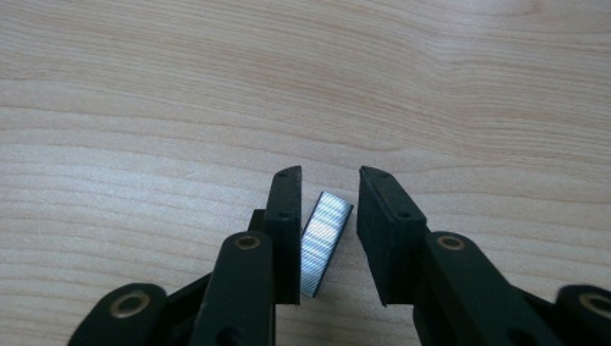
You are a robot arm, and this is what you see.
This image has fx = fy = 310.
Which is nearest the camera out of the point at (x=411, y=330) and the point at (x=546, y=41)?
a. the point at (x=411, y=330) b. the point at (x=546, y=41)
a.
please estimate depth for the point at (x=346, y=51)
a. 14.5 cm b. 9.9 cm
a.
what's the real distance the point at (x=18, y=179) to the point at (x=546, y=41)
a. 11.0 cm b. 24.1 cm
b.
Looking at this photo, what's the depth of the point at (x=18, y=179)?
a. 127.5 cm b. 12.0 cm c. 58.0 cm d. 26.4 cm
b.
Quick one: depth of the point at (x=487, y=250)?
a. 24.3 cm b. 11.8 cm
b.
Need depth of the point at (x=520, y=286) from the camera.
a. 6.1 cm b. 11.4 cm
b.
